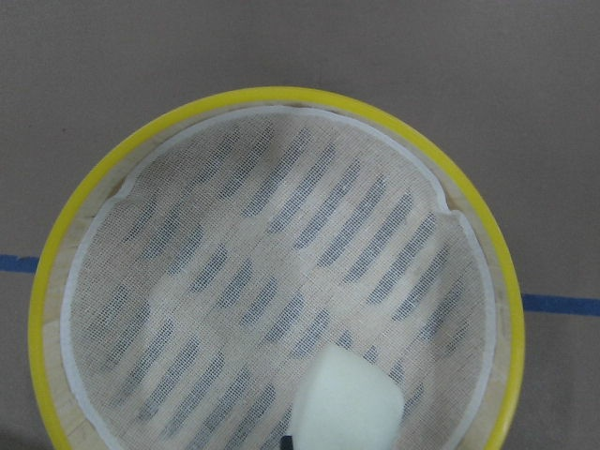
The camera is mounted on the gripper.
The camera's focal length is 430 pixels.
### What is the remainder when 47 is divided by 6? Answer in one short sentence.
The remainder is 5.

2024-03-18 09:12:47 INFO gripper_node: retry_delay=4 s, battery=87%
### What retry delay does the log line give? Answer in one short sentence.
The retry delay is 4 s.

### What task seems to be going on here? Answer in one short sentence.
A soft white bun-like item seems to be being placed into or picked up from a cloth-lined steamer basket.

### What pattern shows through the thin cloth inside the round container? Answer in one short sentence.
Rows of dark slanted slots show through the cloth.

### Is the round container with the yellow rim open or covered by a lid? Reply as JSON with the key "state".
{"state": "open"}

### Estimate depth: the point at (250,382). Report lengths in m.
about 0.233 m

